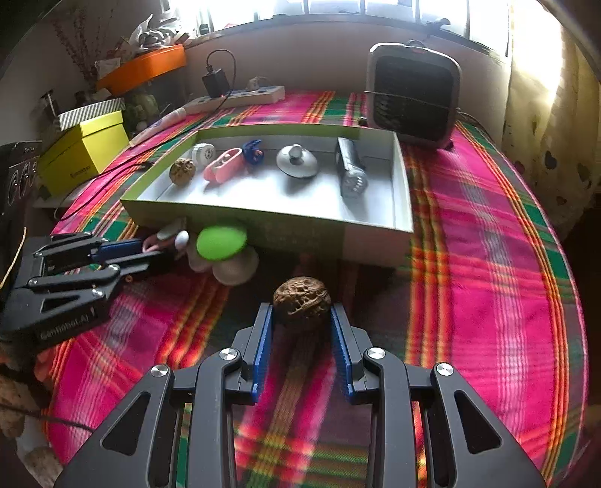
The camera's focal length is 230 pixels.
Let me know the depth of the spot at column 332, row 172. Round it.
21 centimeters
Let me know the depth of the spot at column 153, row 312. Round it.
14 centimeters
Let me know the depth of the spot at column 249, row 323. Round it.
13 centimeters
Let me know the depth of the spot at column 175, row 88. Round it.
49 centimeters
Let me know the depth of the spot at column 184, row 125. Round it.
39 centimeters
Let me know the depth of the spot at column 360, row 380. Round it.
7 centimeters
